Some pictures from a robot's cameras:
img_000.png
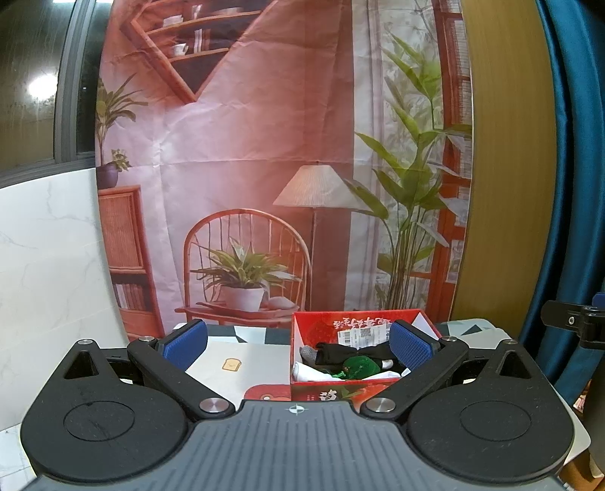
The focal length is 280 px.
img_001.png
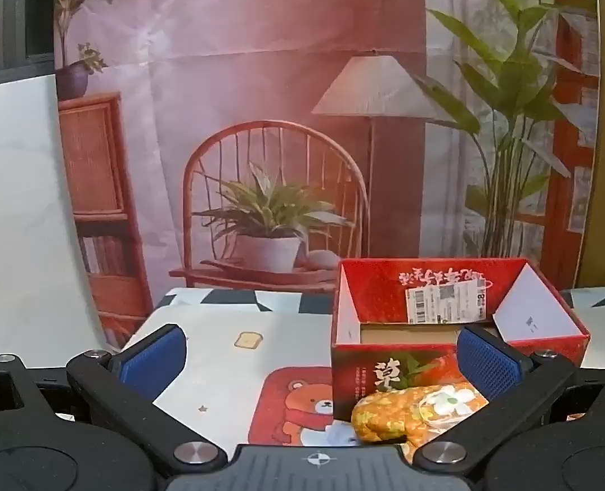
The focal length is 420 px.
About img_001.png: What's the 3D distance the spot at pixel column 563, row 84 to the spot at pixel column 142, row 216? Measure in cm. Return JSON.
{"result_cm": 95.2}
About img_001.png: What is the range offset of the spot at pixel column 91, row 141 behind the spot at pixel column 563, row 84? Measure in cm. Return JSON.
{"result_cm": 17.3}
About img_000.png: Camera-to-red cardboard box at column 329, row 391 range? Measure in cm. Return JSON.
{"result_cm": 40.9}
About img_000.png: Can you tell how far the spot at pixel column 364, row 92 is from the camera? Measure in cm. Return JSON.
{"result_cm": 66.3}
